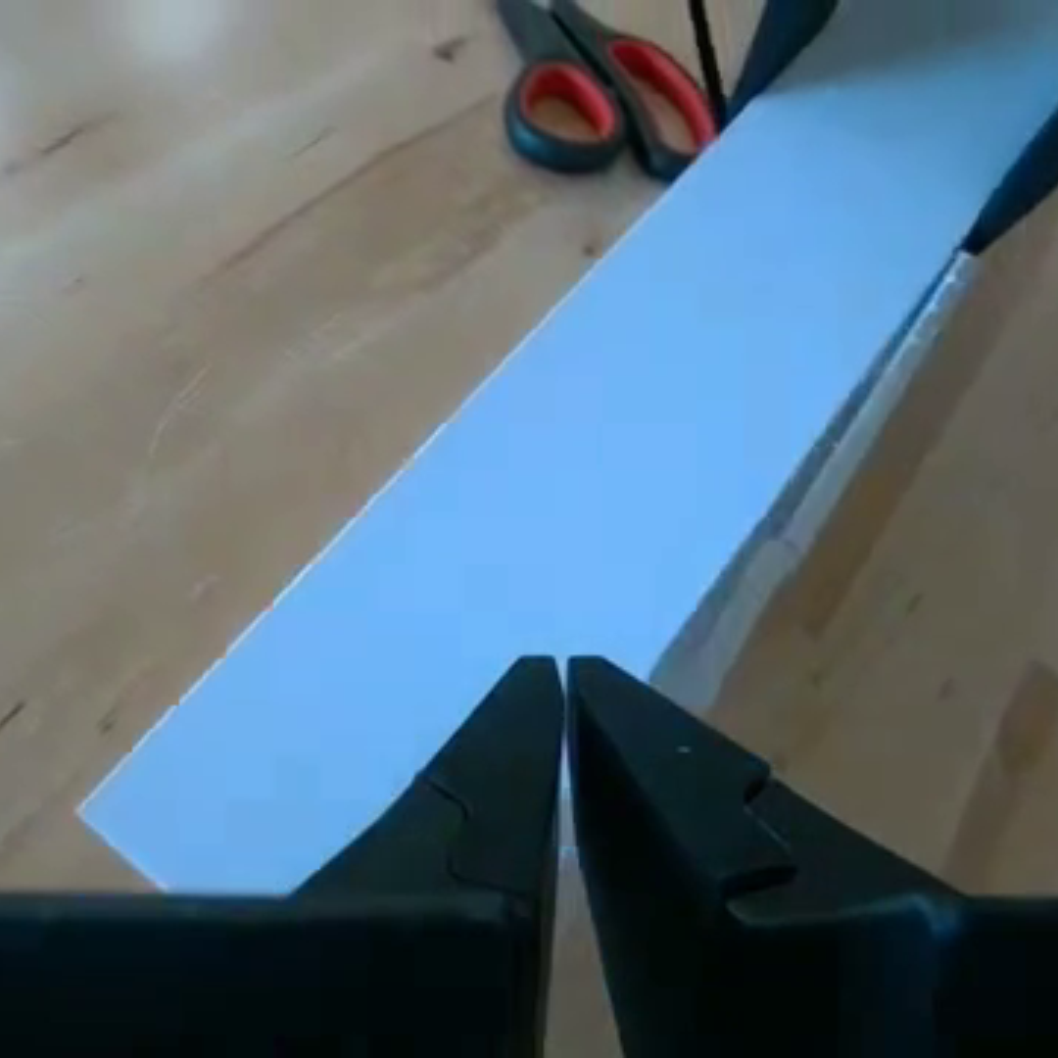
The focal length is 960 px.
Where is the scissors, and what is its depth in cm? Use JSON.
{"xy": [589, 69], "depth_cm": 31.7}
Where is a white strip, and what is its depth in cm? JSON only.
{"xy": [556, 530], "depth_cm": 13.5}
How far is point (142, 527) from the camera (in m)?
0.21
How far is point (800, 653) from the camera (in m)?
0.22
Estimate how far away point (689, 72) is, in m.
0.33
